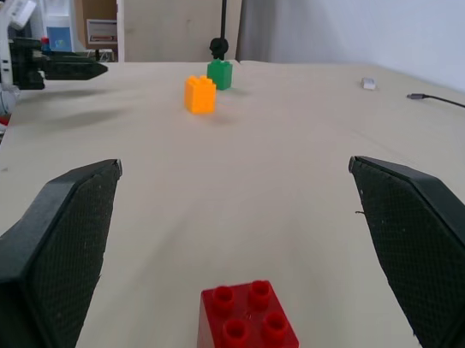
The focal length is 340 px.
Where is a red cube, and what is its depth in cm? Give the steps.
Pixel: (247, 322)
Opposite edges: (200, 314), (285, 314)
Apparent span = 285 - 200 = 85 px
Actual span ≈ 3.5 cm
Depth = focal length × actual span / apparent span = 340 × 3.5 / 85 = 14.0 cm
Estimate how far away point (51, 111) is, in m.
0.409
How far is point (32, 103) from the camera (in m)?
0.428
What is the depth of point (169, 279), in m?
0.192
